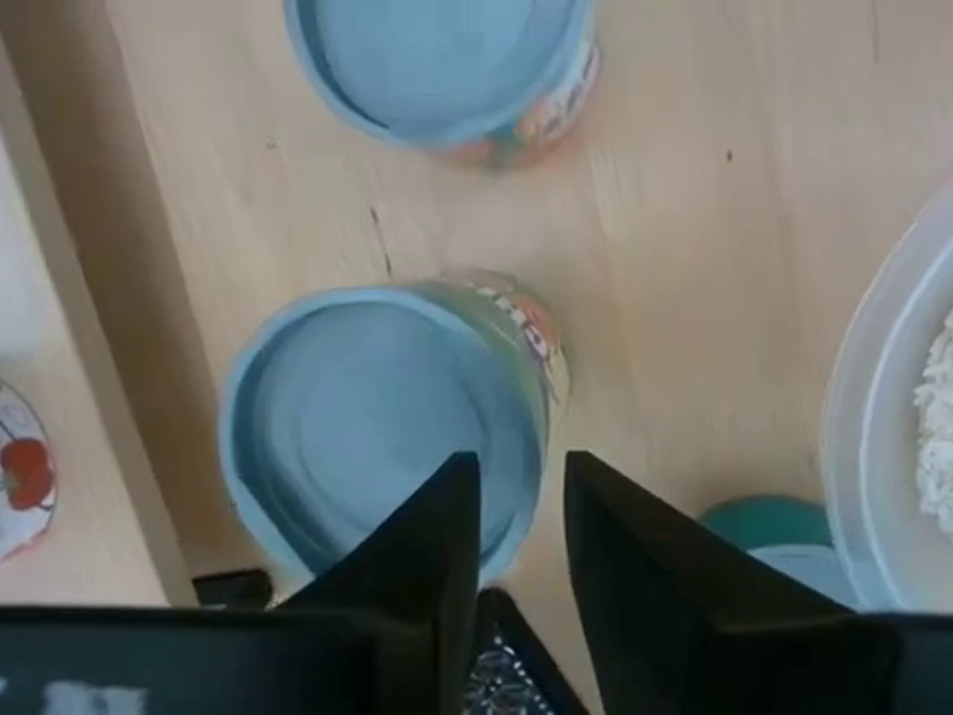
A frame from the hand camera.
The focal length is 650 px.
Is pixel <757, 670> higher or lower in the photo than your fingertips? lower
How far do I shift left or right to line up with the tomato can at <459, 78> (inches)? left by 0.4 inches
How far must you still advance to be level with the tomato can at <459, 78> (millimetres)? 54 millimetres
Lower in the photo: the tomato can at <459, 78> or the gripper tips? the gripper tips
